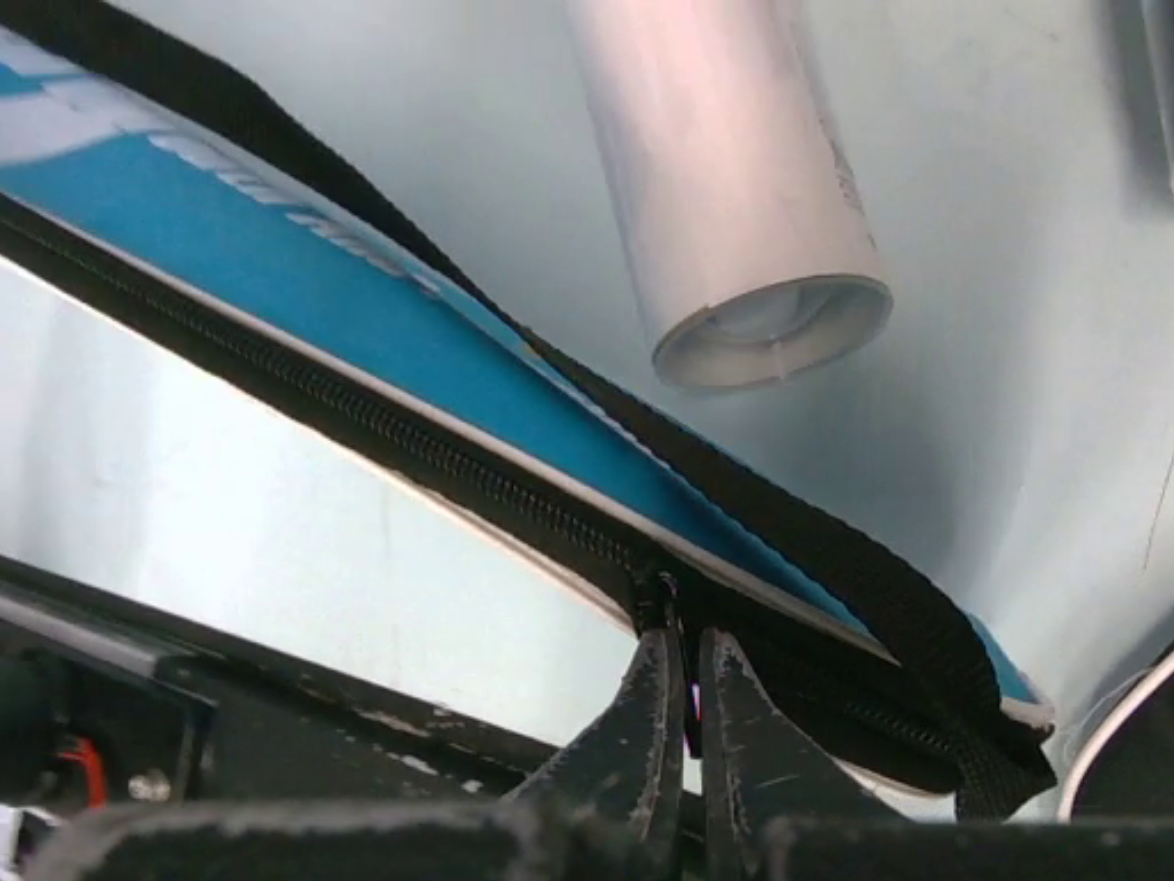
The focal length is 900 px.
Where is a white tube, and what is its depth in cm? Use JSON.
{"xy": [746, 235], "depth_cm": 21.4}
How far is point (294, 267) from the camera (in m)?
0.16
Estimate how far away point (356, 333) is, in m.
0.16
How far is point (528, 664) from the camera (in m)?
0.31
